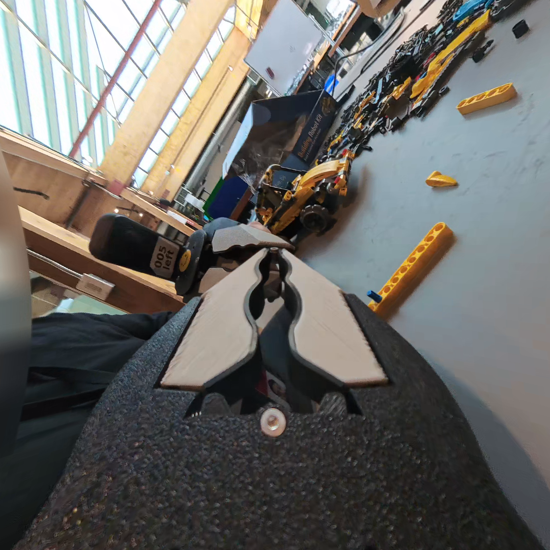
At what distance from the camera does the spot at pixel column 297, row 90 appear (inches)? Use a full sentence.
Measured from the camera, the spot at pixel column 297, row 90 is 117.3 inches away.
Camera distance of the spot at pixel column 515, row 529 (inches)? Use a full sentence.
In this image, the depth of the spot at pixel column 515, row 529 is roughly 1.6 inches.
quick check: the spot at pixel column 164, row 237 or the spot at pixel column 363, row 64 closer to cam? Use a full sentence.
Between the spot at pixel column 164, row 237 and the spot at pixel column 363, row 64, the lens is nearest to the spot at pixel column 164, row 237.
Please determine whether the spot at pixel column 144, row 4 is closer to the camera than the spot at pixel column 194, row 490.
No.
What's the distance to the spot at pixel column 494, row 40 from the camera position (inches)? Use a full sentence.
The range from the camera to the spot at pixel column 494, row 40 is 8.1 inches.
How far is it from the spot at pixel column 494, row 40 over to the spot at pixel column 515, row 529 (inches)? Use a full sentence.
A string stretched from the spot at pixel column 494, row 40 to the spot at pixel column 515, row 529 would measure 13.3 inches.
